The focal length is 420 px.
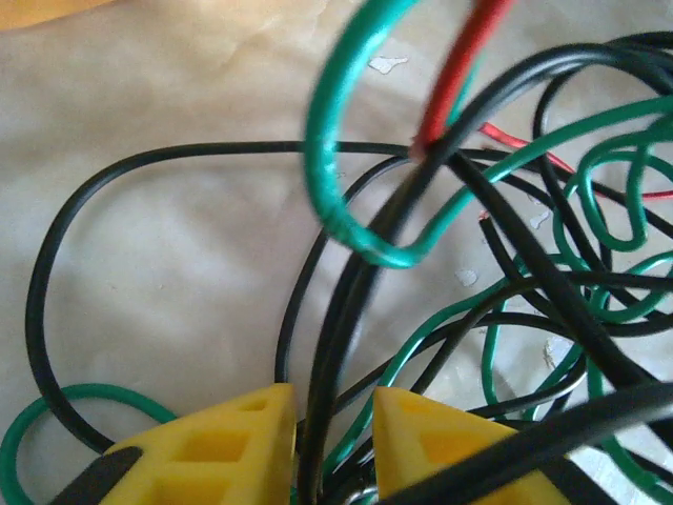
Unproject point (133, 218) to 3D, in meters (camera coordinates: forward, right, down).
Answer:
(0.104, -0.050, -0.010)

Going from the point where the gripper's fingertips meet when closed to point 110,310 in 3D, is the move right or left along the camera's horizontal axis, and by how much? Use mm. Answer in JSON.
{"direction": "left", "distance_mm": 52}

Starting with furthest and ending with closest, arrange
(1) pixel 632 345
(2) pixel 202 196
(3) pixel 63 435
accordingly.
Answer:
(1) pixel 632 345 > (2) pixel 202 196 > (3) pixel 63 435

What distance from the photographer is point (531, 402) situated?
11.3cm

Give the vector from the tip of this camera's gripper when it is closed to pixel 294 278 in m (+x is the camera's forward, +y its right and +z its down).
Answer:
(0.019, -0.010, -0.028)

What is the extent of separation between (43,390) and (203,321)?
0.117 ft

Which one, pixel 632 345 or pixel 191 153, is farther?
pixel 632 345

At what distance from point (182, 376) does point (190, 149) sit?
59 mm

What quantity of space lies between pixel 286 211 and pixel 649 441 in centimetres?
13.8

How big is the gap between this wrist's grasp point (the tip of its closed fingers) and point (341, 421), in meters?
0.016

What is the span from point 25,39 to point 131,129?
35mm

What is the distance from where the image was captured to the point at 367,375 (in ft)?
0.364

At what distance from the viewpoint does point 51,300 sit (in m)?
0.094

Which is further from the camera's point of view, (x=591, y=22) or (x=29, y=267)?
(x=591, y=22)

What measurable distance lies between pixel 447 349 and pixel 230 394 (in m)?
0.059

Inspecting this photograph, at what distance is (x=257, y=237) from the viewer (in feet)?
0.370

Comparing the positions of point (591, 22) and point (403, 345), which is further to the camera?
point (591, 22)

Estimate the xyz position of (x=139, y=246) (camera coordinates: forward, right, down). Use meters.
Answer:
(0.103, -0.047, -0.002)

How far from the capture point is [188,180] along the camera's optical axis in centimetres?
11.1

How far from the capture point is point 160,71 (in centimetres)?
11.7

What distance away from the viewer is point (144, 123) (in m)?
0.111

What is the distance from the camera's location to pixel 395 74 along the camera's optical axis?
14.3 cm

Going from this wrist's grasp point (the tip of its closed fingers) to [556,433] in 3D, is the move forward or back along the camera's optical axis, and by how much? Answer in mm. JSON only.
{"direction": "back", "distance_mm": 48}

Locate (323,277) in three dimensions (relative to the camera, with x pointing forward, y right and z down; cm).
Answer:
(11.6, -0.2, 0.6)

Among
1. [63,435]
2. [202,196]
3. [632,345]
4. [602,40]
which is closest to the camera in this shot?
[63,435]

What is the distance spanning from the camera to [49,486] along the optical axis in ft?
0.278

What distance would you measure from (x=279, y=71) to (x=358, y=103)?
2.7 centimetres
